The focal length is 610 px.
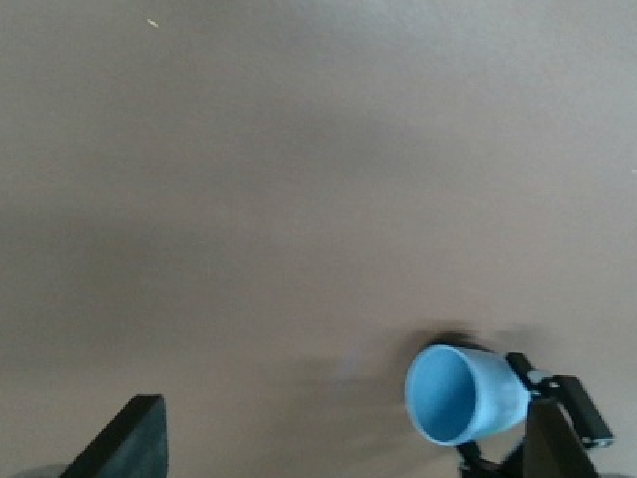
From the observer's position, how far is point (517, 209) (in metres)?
0.490

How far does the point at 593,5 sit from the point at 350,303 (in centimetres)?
28.6

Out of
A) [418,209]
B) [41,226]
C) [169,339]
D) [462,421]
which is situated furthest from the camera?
[462,421]

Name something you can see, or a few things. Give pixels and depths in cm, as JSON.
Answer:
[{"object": "cup", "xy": [461, 395], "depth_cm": 52.9}]

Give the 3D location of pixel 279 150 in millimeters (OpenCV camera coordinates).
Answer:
(-23, -55, 383)

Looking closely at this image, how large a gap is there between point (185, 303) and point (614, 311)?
1.479 feet

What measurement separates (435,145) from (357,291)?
12.4 centimetres

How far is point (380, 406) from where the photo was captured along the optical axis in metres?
0.540

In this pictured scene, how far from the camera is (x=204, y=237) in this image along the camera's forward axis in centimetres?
39.3

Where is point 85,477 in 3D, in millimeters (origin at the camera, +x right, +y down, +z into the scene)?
(-44, 46, 125)

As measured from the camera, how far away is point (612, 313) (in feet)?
2.036

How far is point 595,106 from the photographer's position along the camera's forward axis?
0.468 meters

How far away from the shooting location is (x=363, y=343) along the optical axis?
1.621 feet

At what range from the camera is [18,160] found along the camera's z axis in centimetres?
33.0

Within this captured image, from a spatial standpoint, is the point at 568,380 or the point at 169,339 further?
the point at 568,380

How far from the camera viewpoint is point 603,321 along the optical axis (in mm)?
622

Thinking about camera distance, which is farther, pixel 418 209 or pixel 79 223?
pixel 418 209

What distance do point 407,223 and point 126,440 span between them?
1.103 ft
